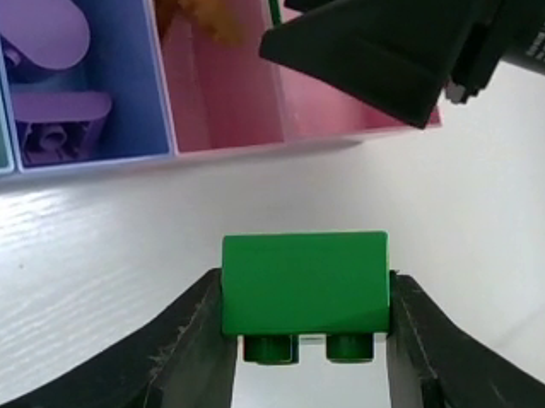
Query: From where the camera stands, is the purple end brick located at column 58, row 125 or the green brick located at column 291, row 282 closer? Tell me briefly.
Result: The green brick, I think.
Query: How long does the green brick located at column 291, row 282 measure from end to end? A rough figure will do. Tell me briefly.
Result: Best guess, 3cm.
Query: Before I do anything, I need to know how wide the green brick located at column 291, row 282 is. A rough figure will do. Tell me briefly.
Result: Around 2cm, I'd say.
